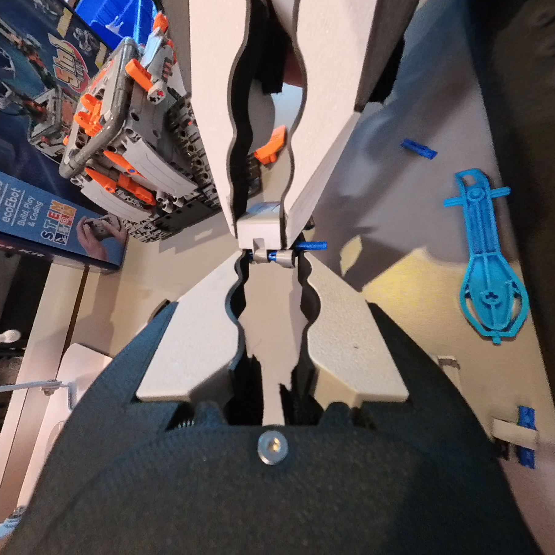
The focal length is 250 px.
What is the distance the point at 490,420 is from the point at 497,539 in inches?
4.26

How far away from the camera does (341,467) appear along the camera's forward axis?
0.047m

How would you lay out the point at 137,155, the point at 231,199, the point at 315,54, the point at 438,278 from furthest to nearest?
1. the point at 137,155
2. the point at 438,278
3. the point at 231,199
4. the point at 315,54

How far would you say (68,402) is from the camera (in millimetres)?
309

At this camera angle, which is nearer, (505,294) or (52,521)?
(52,521)

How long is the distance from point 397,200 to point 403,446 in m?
0.157

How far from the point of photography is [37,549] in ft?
0.127

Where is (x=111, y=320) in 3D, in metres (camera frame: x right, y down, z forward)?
(-0.217, 0.055, 0.319)

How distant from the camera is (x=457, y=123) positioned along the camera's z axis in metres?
0.160

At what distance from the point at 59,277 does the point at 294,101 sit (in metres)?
0.495

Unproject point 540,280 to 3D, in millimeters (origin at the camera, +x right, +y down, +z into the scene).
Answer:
(121, 1, 115)

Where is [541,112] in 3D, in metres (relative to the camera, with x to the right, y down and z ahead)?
(0.131, -0.082, 0.123)

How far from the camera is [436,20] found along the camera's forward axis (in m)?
0.185

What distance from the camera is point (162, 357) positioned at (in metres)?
0.071

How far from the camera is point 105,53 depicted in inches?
13.76

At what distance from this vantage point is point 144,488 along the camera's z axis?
44mm

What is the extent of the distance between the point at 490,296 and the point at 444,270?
0.025 meters

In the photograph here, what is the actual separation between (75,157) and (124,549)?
0.233m

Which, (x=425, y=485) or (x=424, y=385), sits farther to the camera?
(x=424, y=385)

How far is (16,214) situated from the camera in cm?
25.1

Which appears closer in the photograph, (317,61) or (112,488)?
(112,488)

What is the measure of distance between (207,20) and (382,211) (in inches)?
5.39

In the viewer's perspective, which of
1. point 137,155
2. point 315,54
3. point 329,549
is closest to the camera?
point 329,549
